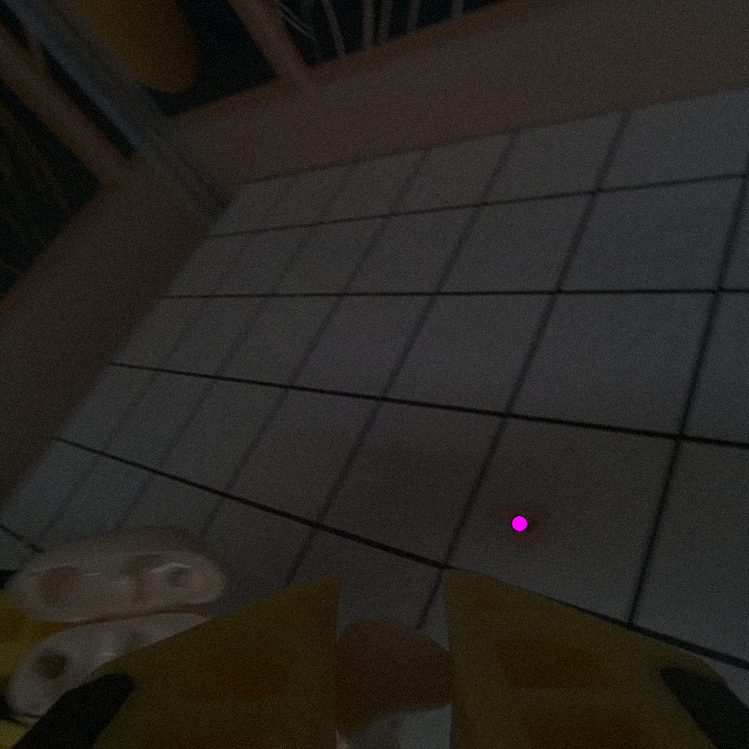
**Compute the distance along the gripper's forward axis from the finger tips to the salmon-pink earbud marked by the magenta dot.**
Around 18.5 cm

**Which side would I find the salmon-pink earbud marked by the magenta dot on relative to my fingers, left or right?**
Right

